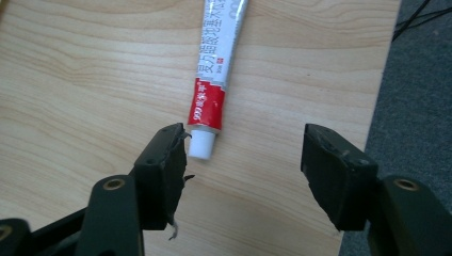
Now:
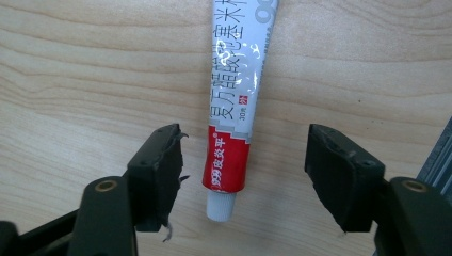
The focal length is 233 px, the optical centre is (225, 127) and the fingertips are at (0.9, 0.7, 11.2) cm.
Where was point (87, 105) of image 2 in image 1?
[112, 78]
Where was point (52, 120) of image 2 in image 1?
[83, 89]
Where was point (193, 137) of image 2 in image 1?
[185, 102]
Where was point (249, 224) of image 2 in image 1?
[228, 182]
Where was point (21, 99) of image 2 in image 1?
[65, 75]
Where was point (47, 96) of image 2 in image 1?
[84, 72]
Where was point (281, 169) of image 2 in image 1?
[253, 128]
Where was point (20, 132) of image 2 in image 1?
[56, 99]
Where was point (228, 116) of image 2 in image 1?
[209, 71]
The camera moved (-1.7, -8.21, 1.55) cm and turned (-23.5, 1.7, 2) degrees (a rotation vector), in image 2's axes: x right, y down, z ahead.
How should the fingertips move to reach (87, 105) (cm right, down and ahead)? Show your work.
In image 1: (112, 78)
Lens distortion: small
Without the rotation = (112, 78) rotated by (23.5, -1.7, -2) degrees = (76, -35)
Shift in y = -35 − 105 = -140 px
Pixels from centre = -35 − 127 = -162 px
Depth = (focal length × move down − pixels from centre × move ahead) ÷ shift = (233 × (-8.21) − (-162) × 1.55) ÷ (-140) = (-1912.93 − (-251.1)) ÷ (-140) = -1661.83 ÷ (-140) = 11.9 cm
Right of the camera = (x − centre x) × depth ÷ focal length = (87 − 225) × 11.9 ÷ 233 = -7.0 cm
Down from the camera = (y − centre y) × depth ÷ focal length = (105 − 127) × 11.9 ÷ 233 = -1.1 cm
From the fingertips = (right, down, depth) − fingertips = (-7.0, -1.1, 11.9) − (0.9, 0.7, 11.2) = (-7.9, -1.8, 0.7) cm
Would the fingertips close on that exact spot? no
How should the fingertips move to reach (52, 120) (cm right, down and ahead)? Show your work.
In image 1: (83, 89)
Lens distortion: small
Without the rotation = (83, 89) rotated by (23.5, -1.7, -2) degrees = (45, -18)
Shift in y = -18 − 120 = -138 px
Pixels from centre = -18 − 127 = -145 px
Depth = (focal length × move down − pixels from centre × move ahead) ÷ shift = (233 × (-8.21) − (-145) × 1.55) ÷ (-138) = (-1912.93 − (-224.75)) ÷ (-138) = -1688.18 ÷ (-138) = 12.2 cm
Right of the camera = (x − centre x) × depth ÷ focal length = (52 − 225) × 12.2 ÷ 233 = -9.1 cm
Down from the camera = (y − centre y) × depth ÷ focal length = (120 − 127) × 12.2 ÷ 233 = -0.4 cm
From the fingertips = (right, down, depth) − fingertips = (-9.1, -0.4, 12.2) − (0.9, 0.7, 11.2) = (-10.0, -1.1, 1.0) cm
Would the fingertips close on that exact spot? no
